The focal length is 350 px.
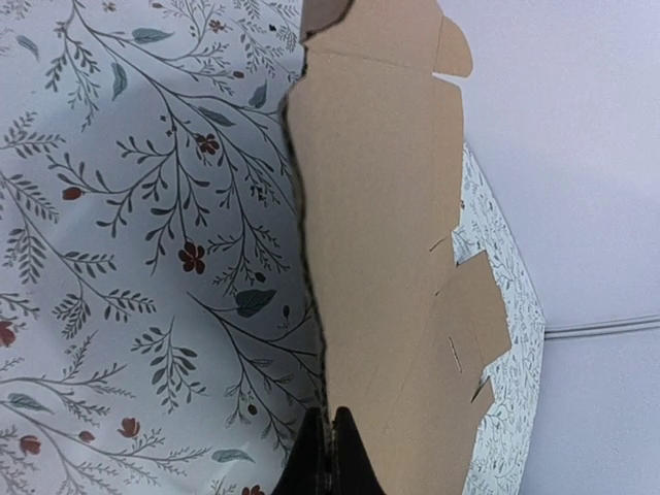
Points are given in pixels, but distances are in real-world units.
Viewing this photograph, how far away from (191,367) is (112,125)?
14.8 centimetres

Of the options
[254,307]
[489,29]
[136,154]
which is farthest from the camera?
[489,29]

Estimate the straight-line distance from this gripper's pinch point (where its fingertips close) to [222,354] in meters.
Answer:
0.13

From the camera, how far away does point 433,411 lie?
0.34 meters

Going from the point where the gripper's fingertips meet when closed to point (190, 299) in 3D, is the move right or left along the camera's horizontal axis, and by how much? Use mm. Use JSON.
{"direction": "left", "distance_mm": 79}

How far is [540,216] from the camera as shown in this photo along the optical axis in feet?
2.01

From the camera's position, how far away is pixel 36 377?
12.1 cm

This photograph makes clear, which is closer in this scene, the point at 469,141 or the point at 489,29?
the point at 489,29

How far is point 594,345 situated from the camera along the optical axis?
758mm

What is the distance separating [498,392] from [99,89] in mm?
651

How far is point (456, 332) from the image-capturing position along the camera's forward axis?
16.24 inches

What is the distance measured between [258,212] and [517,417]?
675 millimetres

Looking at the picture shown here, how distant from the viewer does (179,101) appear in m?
0.20

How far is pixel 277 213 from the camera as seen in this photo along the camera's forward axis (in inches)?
9.78

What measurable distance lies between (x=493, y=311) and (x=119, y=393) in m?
0.53

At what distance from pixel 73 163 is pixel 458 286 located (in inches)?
16.86

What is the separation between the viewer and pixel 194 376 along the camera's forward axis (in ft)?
0.60

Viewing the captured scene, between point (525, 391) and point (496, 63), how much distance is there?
65.6 cm

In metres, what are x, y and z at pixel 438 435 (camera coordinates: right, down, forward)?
(0.127, 0.219, 0.344)

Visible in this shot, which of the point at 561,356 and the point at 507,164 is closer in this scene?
the point at 507,164

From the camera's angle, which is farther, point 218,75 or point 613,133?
point 613,133

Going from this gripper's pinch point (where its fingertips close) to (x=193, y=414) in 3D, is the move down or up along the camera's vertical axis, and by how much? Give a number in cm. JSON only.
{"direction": "down", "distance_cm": 4.7}

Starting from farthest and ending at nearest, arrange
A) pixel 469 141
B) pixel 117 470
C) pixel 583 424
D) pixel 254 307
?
pixel 583 424
pixel 469 141
pixel 254 307
pixel 117 470

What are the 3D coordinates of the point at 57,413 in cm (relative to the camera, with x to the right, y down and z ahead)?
(-13.4, 8.5, 12.4)

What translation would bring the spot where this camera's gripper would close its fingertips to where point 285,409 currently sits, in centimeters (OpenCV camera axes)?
(-2.9, 6.3, 13.1)

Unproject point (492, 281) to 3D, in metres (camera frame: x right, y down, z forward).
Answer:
(0.268, 0.062, 0.525)

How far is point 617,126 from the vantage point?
0.41 m
